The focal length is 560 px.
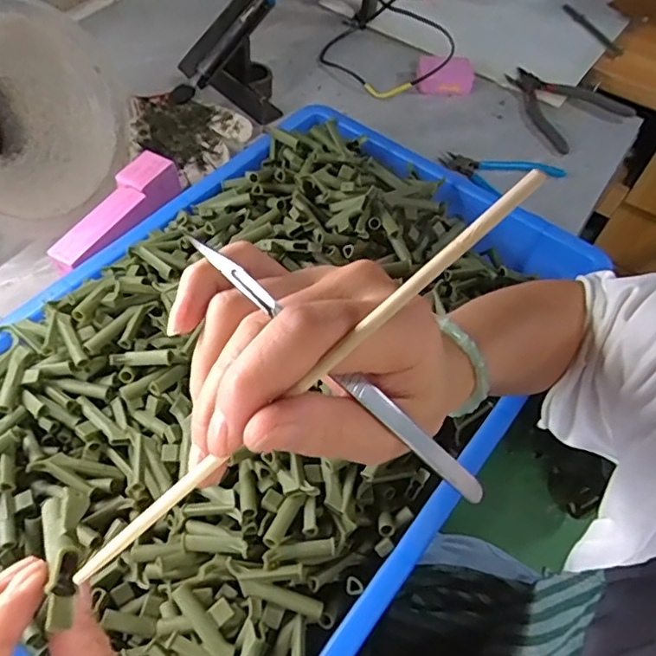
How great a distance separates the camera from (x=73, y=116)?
0.632m

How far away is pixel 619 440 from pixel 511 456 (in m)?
0.934

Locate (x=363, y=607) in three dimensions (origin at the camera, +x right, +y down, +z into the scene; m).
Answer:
(0.022, 0.179, 0.358)

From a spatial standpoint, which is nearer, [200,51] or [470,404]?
[470,404]

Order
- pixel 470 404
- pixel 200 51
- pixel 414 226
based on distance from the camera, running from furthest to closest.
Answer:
pixel 200 51 → pixel 414 226 → pixel 470 404

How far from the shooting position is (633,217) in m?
0.951

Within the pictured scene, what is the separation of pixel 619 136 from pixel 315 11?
528mm

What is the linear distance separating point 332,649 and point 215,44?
0.683m

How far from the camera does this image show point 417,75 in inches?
33.23

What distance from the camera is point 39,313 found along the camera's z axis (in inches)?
18.13

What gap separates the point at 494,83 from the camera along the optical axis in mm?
826

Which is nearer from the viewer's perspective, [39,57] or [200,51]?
[39,57]

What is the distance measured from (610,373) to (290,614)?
9.80 inches

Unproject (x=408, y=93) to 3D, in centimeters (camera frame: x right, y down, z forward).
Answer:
(11.7, -34.1, 81.5)

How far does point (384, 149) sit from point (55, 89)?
0.367 meters

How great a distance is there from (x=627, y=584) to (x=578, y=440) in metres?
0.118

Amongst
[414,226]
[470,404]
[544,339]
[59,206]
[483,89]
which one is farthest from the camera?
[483,89]

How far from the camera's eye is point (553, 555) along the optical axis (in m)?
1.167

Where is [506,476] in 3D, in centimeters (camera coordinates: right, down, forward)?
(39.6, 32.9, 124.1)

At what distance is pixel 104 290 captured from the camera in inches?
18.17

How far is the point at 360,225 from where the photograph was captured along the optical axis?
1.661 feet

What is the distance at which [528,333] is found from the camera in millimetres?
338
